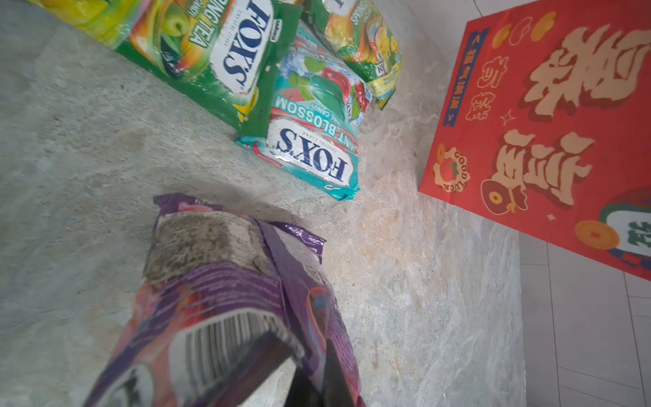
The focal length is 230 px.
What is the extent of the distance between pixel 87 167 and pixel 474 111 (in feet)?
1.21

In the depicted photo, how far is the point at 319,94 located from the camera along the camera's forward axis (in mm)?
214

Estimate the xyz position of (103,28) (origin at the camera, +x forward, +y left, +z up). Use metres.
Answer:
(0.140, 0.130, 0.107)

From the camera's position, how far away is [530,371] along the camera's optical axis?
578 millimetres

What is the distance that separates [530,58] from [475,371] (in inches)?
17.63

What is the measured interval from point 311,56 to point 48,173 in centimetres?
21.3

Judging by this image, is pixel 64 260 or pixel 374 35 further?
pixel 374 35

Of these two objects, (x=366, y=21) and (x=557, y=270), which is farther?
(x=557, y=270)

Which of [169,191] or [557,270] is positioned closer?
[169,191]

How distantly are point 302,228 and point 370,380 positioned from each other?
18.7cm

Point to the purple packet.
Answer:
(218,281)

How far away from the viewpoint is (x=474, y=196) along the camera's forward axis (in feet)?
0.91

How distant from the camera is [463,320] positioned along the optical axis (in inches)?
15.65

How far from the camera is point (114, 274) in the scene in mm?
146

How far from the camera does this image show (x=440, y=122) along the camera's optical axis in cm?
31.4

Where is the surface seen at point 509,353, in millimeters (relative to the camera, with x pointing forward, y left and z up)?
(496, -424, -285)

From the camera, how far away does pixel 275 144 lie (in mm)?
193

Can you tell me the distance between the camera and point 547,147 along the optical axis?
214mm
